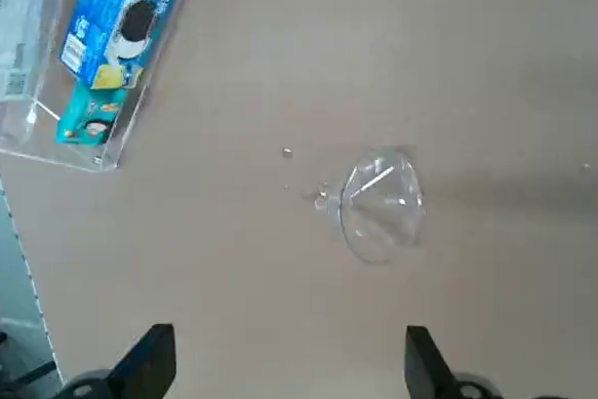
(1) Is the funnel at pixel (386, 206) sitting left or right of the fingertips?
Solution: right
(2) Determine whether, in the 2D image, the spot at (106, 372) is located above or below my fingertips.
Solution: below
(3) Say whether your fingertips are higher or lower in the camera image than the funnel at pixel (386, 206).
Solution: lower
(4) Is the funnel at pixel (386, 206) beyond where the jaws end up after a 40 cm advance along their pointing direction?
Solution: no
